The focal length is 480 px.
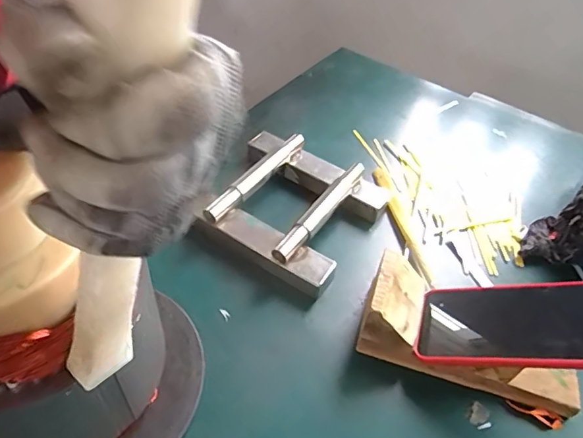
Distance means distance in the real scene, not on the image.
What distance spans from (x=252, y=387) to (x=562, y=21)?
1.259 metres

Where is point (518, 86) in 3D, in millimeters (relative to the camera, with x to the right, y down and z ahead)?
(673, -393, 1411)

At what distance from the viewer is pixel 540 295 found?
17.00 inches

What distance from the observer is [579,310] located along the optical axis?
0.404 metres

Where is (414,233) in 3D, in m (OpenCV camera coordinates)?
(0.149, 0.017, 0.580)

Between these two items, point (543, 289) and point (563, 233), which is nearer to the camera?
point (543, 289)

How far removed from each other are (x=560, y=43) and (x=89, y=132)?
1435 millimetres

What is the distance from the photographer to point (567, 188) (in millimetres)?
678

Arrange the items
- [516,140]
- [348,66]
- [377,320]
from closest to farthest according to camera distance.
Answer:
[377,320]
[516,140]
[348,66]

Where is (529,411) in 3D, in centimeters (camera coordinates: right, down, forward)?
(21.6, 17.4, 43.8)

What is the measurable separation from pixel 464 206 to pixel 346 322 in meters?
0.244

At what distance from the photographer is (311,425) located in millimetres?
421

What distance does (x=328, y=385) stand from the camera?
0.448 m

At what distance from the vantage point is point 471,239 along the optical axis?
1.916 ft

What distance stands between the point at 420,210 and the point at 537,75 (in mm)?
1015

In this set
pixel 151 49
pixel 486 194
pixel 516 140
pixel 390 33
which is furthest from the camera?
pixel 390 33

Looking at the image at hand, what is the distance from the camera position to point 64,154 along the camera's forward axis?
0.142 meters

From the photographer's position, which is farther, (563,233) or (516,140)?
(516,140)

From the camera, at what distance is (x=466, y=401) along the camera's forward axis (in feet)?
1.452

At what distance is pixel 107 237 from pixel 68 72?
67mm

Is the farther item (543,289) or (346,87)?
(346,87)

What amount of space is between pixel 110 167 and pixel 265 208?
448mm

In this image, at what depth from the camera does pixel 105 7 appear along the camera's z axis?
0.403 ft
